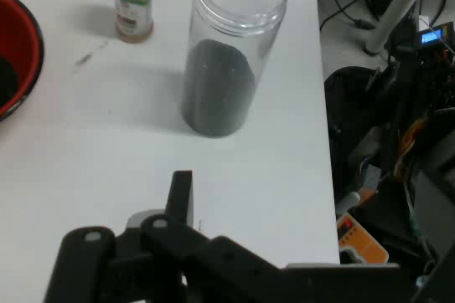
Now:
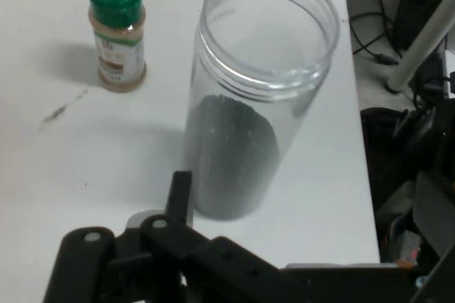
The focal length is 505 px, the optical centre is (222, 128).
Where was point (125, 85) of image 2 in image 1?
[137, 37]
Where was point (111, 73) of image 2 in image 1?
[127, 27]
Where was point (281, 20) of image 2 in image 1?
out of view
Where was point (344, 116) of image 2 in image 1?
[310, 62]
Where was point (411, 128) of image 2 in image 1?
[380, 82]
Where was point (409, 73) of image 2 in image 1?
[384, 36]
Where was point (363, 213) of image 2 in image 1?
[321, 133]
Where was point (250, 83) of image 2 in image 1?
[229, 23]
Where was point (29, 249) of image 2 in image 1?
[71, 158]
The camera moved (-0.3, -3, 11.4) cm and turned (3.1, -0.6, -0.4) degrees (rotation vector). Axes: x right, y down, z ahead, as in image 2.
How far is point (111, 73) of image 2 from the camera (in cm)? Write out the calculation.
Match in image 1: (127, 27)
Lens distortion: small
With the camera's turn undone = (127, 27) rotated by (-3.1, 0.6, 0.4) degrees = (134, 55)
Disparity in x = 134 − 111 = 23 px
Pixels from centre = 134 − 222 = -88 px
Depth = (focal length × move right − pixels from centre × move ahead) ÷ disparity = (505 × (-0.3) − (-88) × 11.4) ÷ 23 = (-151.5 − (-1003.2)) ÷ 23 = 851.7 ÷ 23 = 37.0 cm
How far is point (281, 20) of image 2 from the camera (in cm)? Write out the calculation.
Match in image 1: out of view, so can't triangulate
Depth ≈ 22.0 cm
